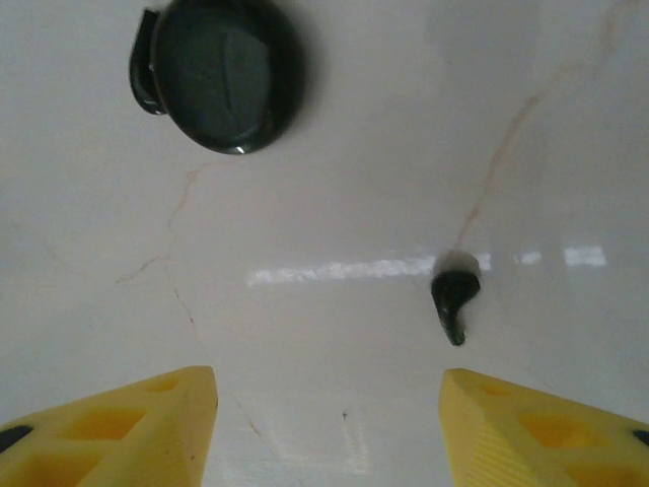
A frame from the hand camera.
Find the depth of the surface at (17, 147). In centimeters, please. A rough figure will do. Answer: 18 cm
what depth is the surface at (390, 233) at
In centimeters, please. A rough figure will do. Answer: 14 cm
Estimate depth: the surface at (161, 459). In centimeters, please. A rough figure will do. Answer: 7 cm
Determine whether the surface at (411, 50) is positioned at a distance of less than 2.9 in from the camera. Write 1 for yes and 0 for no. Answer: 0
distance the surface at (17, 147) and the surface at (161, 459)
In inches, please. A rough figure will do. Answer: 7 in
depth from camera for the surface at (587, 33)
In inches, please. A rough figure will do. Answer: 4 in
